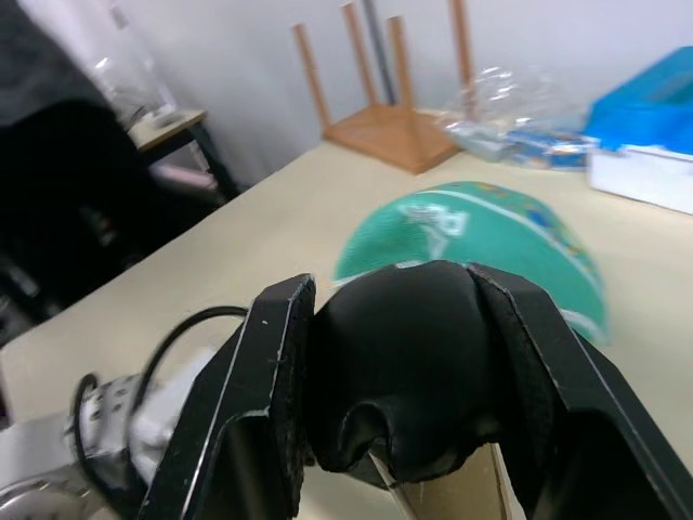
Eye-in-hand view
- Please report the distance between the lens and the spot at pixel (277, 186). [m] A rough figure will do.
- 0.76 meters.
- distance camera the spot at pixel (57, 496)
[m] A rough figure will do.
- 0.24 meters.
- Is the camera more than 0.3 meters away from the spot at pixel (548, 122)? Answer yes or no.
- Yes.
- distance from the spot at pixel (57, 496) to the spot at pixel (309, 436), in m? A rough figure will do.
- 0.26 meters.
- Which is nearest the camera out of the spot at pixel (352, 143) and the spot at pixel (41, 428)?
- The spot at pixel (41, 428).
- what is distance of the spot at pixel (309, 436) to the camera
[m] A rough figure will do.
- 0.07 meters.
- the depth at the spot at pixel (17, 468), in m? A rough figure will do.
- 0.24 meters.
